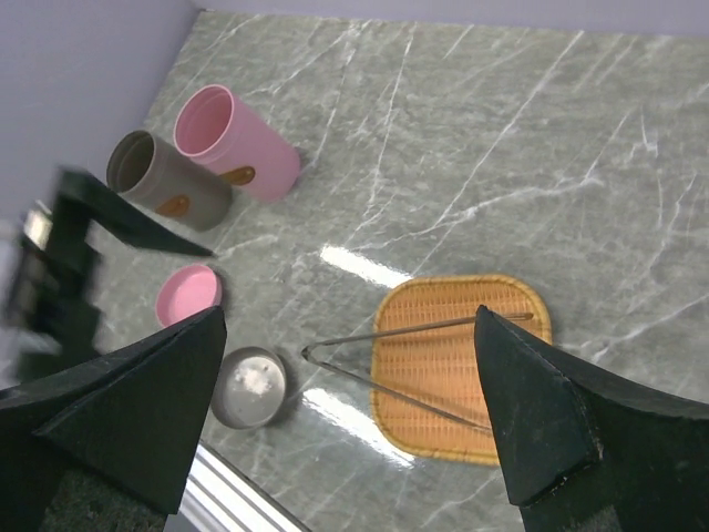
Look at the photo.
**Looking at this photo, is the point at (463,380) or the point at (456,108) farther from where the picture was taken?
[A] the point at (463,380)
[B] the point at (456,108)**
B

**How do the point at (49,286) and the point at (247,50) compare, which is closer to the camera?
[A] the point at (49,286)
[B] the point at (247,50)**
A

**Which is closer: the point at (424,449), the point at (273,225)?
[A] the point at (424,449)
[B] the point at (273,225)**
A

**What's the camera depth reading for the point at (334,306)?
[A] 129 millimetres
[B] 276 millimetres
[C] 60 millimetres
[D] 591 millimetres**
D

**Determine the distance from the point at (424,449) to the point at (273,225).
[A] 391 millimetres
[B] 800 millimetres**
A

